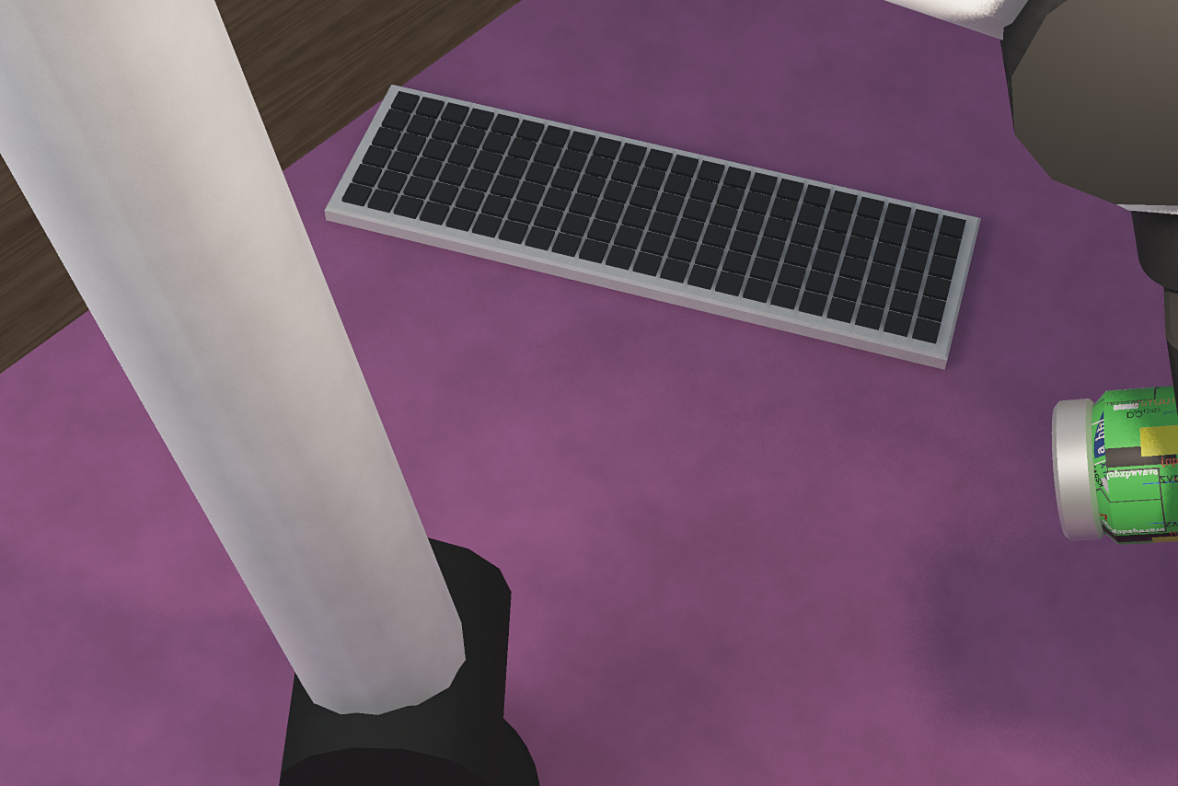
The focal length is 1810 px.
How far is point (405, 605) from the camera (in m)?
0.76
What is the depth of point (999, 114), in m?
1.33
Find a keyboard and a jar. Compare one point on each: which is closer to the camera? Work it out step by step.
Keyboard: pixel (662, 224), depth: about 124.0 cm
Jar: pixel (1117, 466), depth: about 68.2 cm
Compare the depths: 68.2 < 124.0
Closer to the camera: jar
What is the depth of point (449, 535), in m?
1.11
